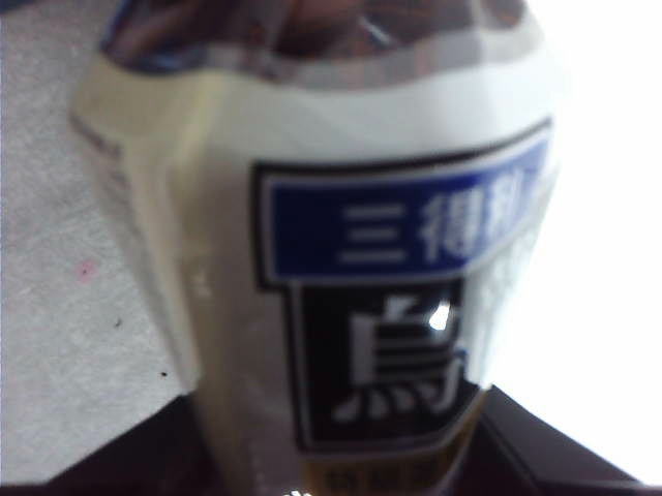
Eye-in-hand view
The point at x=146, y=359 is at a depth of 273 mm.
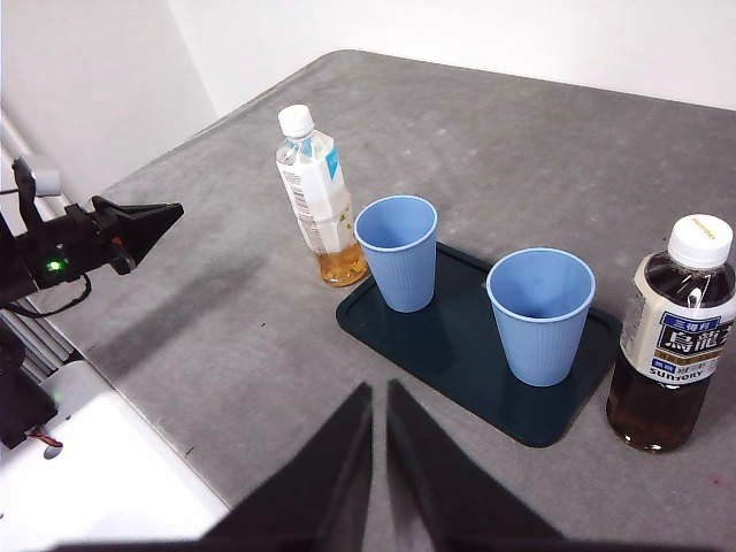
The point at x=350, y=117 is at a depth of 889 mm.
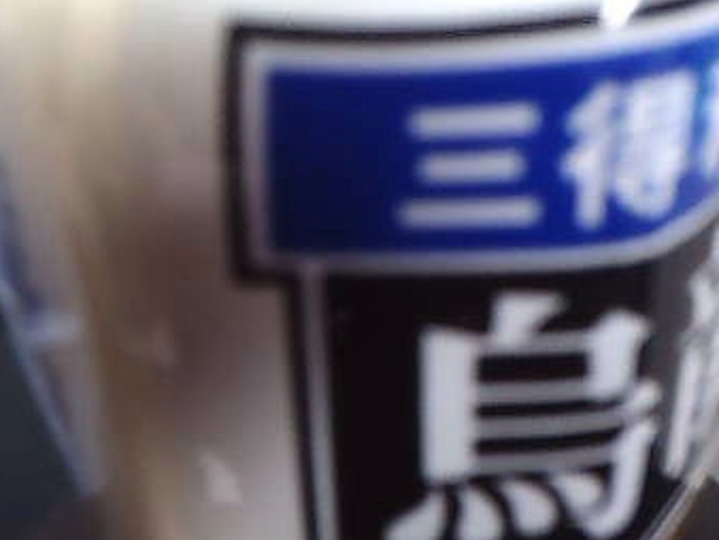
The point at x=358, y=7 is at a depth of 49 mm.
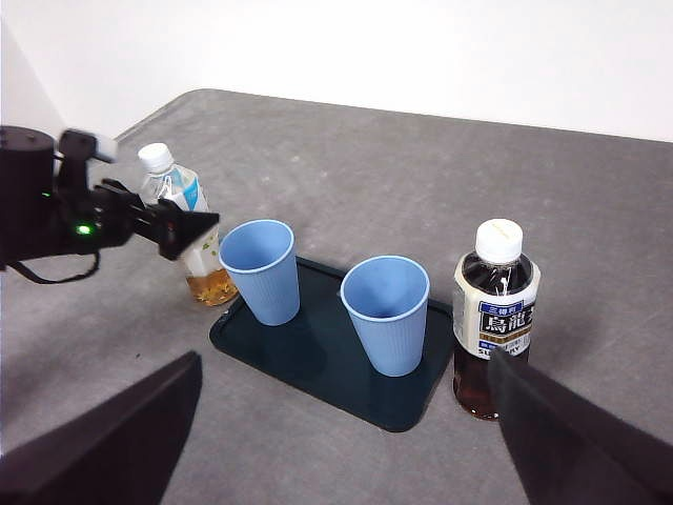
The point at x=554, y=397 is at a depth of 94 mm.
